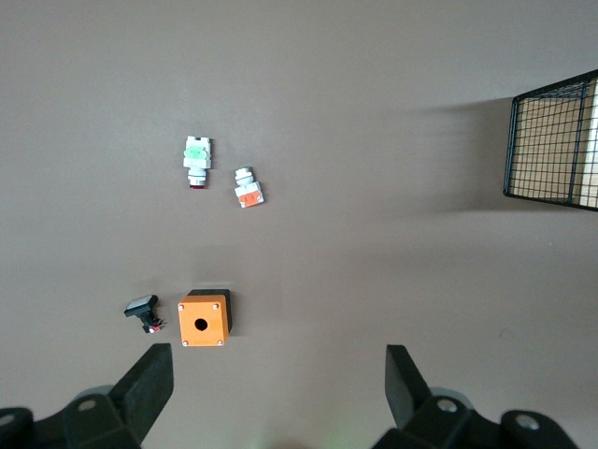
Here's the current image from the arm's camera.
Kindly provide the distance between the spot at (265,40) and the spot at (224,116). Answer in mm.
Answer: That's roughly 135 mm.
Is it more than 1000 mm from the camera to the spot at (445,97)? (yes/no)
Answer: No.
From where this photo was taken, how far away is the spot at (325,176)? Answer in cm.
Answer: Estimated at 60.5 cm.
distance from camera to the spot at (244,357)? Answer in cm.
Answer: Roughly 67.1 cm.
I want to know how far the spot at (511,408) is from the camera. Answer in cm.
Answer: Looks like 66.9 cm.
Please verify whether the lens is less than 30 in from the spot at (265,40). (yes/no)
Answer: Yes.
